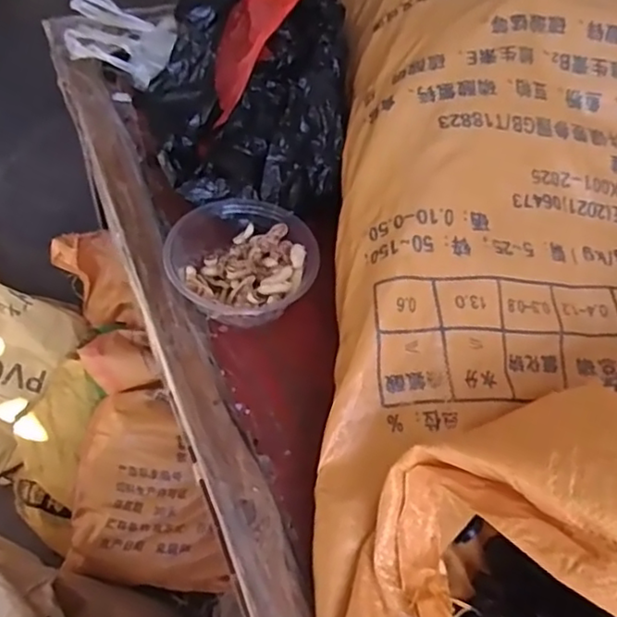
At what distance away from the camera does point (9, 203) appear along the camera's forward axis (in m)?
1.761

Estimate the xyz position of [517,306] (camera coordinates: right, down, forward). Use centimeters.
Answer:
(16.2, -0.2, 49.0)

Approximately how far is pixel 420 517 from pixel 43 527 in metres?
0.810

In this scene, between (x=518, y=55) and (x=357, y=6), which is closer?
(x=518, y=55)

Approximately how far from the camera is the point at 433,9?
1.902 ft

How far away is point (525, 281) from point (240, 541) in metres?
0.295

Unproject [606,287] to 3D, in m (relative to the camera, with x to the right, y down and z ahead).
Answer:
(0.241, -0.018, 0.515)

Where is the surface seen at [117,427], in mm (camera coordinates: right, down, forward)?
(-304, 188, 958)

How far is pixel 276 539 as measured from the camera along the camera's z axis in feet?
1.448

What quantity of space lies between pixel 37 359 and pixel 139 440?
0.285 metres

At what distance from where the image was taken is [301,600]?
0.419 m

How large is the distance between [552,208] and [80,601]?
766 mm

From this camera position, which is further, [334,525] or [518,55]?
[518,55]

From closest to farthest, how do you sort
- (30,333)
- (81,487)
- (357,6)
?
(357,6) → (81,487) → (30,333)

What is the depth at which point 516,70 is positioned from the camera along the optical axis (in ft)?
1.758

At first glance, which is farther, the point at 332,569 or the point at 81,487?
the point at 81,487

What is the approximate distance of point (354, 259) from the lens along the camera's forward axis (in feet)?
1.682

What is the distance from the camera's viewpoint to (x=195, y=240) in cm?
59.6

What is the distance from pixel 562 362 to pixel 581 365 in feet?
0.047

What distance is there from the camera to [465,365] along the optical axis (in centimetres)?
46.2

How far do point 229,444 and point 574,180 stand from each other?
363 millimetres

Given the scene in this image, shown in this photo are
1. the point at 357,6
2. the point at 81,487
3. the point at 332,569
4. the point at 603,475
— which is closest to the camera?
the point at 603,475

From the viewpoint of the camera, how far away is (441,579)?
1.249ft
